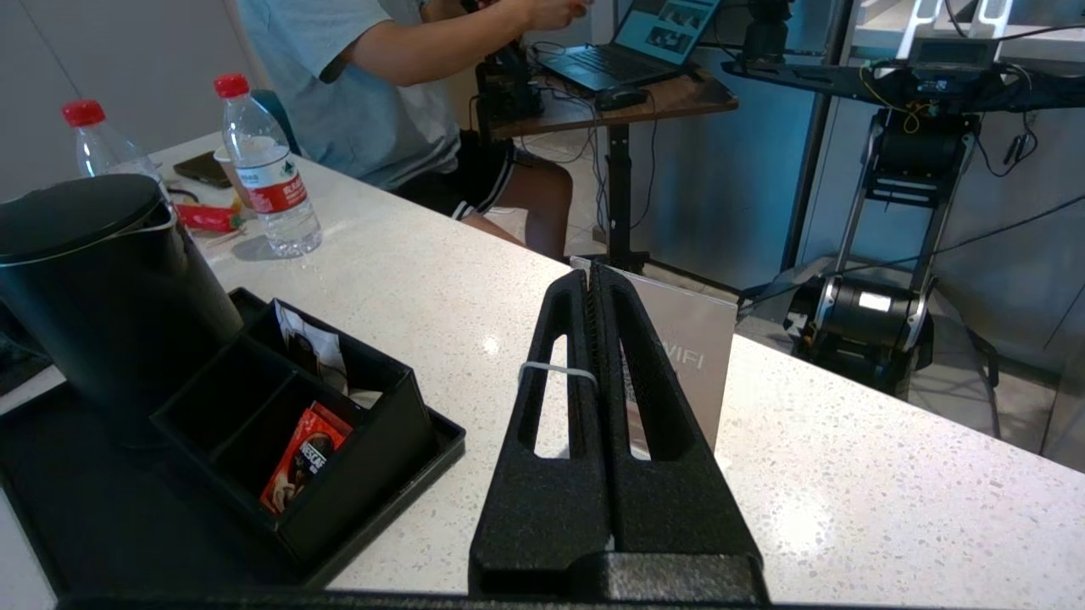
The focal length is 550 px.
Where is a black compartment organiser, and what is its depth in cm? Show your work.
Pixel: (141, 522)
Edge pixels: (42, 565), (408, 368)
Size in pixels = √((408 − 42)² + (565 − 368)²) = 416 px
Physical size ≈ 28.4 cm
Distance from the camera = focal length × physical size ÷ size in pixels = 550 × 28.4 ÷ 416 = 37.5 cm
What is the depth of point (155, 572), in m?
0.36
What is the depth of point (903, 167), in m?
1.02
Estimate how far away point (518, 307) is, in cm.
54.8
